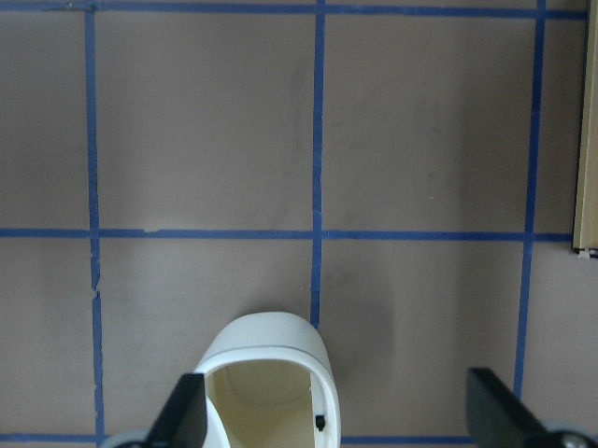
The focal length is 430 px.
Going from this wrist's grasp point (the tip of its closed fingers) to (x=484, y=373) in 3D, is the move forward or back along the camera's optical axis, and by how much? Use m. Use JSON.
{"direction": "back", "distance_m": 0.020}

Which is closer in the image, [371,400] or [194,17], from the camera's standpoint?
[194,17]

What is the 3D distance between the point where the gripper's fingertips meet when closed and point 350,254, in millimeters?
320

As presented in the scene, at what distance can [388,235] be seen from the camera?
0.47 meters

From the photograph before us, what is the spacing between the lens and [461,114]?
0.46 meters

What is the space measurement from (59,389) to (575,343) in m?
0.59

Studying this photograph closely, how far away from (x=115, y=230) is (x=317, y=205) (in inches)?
8.70

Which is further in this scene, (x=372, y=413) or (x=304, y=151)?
(x=372, y=413)

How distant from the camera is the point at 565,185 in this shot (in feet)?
1.55

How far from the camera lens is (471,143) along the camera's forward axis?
1.527ft

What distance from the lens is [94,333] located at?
0.48 m

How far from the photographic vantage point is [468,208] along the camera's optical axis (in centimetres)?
47.3

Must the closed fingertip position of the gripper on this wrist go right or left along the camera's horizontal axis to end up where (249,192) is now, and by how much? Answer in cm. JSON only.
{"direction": "left", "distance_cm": 7.0}

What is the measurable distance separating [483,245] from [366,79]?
0.22 metres

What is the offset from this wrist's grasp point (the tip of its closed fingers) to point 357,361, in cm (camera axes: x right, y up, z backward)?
(4.9, -9.9, -32.9)

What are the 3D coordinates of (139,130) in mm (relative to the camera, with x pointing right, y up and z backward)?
(-175, 97, -458)

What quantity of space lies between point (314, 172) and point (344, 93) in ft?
0.29

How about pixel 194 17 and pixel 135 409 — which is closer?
pixel 194 17

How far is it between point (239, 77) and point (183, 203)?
0.482ft

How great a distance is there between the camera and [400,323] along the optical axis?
1.592 feet

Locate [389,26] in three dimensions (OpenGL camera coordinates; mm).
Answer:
(88, 204, -451)

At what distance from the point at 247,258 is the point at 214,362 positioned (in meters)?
0.15

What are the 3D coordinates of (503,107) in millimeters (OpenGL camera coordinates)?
(213, 122, -462)

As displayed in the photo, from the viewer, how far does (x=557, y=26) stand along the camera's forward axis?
45.4cm

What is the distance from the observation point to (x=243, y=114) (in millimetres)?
459
